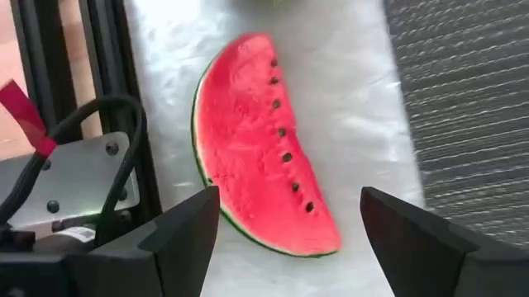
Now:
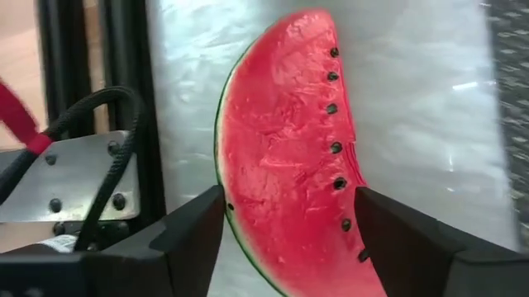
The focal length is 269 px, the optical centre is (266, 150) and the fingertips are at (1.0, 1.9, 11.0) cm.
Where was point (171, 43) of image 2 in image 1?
[154, 57]
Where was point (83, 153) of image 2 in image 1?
[83, 155]
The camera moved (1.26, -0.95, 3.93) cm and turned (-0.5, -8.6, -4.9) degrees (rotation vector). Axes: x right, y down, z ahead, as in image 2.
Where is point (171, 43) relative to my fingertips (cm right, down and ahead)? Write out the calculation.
In image 1: (154, 57)
Lens distortion: small
With the camera's turn undone = (154, 57) rotated by (0.5, 8.6, 4.9) degrees = (207, 52)
Shift in x = 207 - 171 = 36 px
Pixels from centre = 207 - 266 = -59 px
Depth = (focal length · move right - pixels from centre · move ahead) / shift = (269 · 1.26 - (-59) · 3.93) / 36 = (338.94 - (-231.87)) / 36 = 570.81 / 36 = 15.9 cm
Right of the camera = (x - centre x) · depth / focal length = (171 - 266) · 15.9 / 269 = -5.6 cm
Down from the camera = (y - centre y) · depth / focal length = (43 - 150) · 15.9 / 269 = -6.3 cm
From the fingertips = (right, down, depth) - fingertips = (-5.6, -6.3, 15.9) - (1.0, 1.9, 11.0) = (-6.6, -8.2, 4.9) cm
Is that point where the fingertips would close? no
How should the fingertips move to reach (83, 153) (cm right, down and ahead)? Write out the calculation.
In image 1: (83, 155)
Lens distortion: small
With the camera's turn undone = (83, 155) rotated by (0.5, 8.6, 4.9) degrees = (137, 140)
Shift in x = 137 - 83 = 54 px
Pixels from centre = 137 - 266 = -129 px
Depth = (focal length · move right - pixels from centre · move ahead) / shift = (269 · 1.26 - (-129) · 3.93) / 54 = (338.94 - (-506.97)) / 54 = 845.91 / 54 = 15.7 cm
Right of the camera = (x - centre x) · depth / focal length = (83 - 266) · 15.7 / 269 = -10.7 cm
Down from the camera = (y - centre y) · depth / focal length = (153 - 150) · 15.7 / 269 = 0.2 cm
From the fingertips = (right, down, depth) - fingertips = (-10.7, 0.2, 15.7) - (1.0, 1.9, 11.0) = (-11.7, -1.7, 4.7) cm
Is that point where the fingertips would close? no
